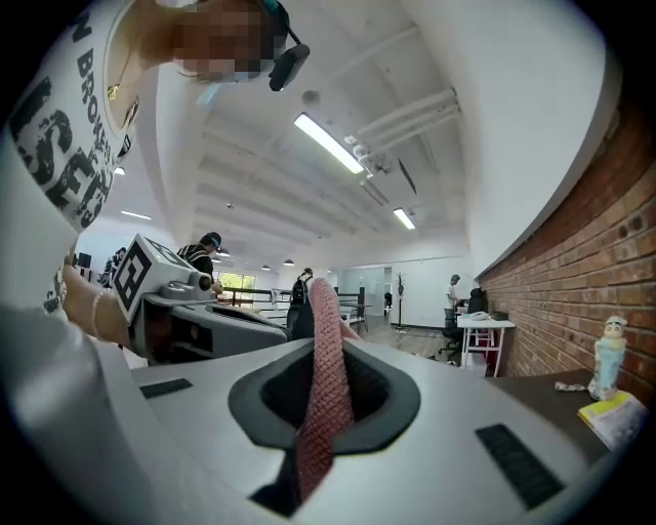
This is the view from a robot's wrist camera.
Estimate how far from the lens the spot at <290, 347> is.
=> Approximately 8.3 centimeters.
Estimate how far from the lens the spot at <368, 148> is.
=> Approximately 172.0 centimeters.
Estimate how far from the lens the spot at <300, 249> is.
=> Approximately 644.9 centimeters.
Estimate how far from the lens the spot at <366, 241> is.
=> Approximately 586.3 centimeters.
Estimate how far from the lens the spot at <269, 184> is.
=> Approximately 343.2 centimeters.
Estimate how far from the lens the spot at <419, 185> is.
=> Approximately 280.0 centimeters.
